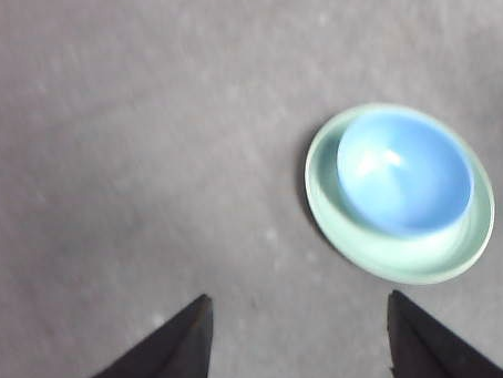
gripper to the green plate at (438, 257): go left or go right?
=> That's right.
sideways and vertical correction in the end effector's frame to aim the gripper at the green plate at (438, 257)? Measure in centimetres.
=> To center the green plate at (438, 257) on the tool axis, the gripper moves 13.5 cm to the right and 17.1 cm down.
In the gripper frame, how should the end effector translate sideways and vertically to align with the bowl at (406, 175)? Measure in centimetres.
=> Aligning the claw with the bowl at (406, 175) in the gripper's frame takes 11.0 cm to the right and 10.5 cm down.
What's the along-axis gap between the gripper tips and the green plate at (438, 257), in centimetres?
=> Estimated 34.1 cm.
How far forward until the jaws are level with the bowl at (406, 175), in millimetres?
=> That'd be 400 mm.
